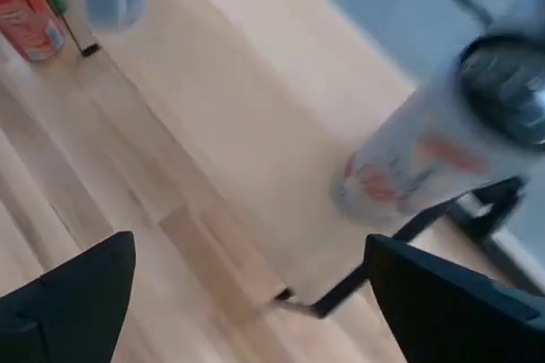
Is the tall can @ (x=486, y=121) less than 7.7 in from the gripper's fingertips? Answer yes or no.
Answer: yes
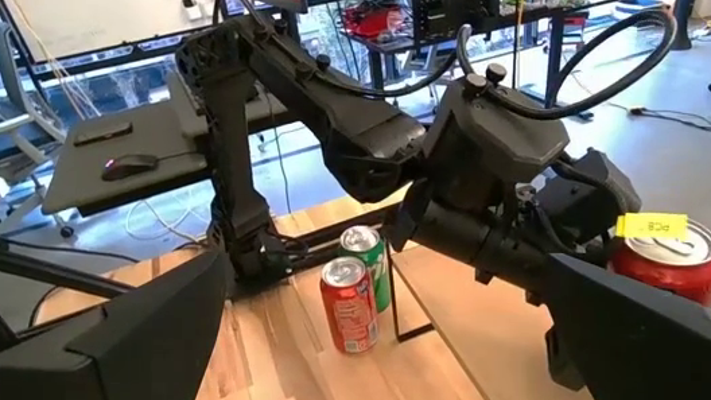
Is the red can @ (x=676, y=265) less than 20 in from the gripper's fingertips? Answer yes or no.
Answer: yes
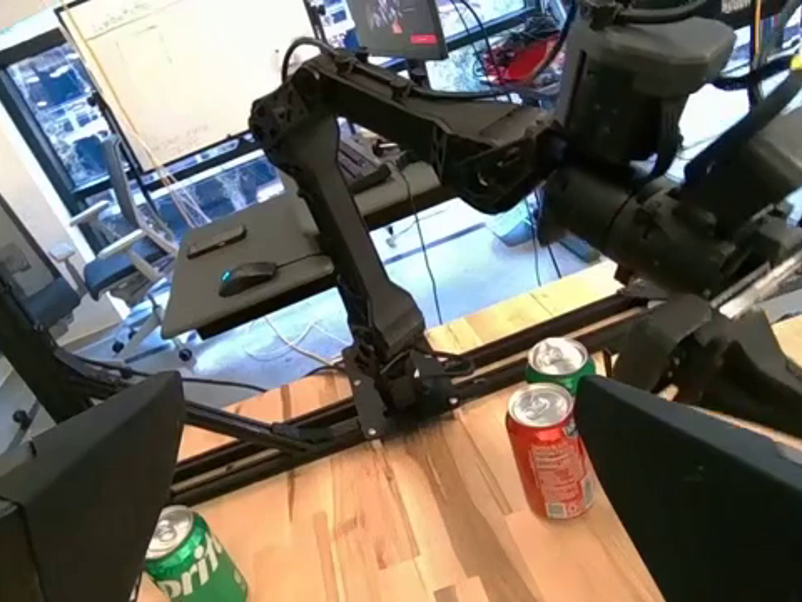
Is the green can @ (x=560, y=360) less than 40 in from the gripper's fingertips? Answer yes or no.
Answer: yes
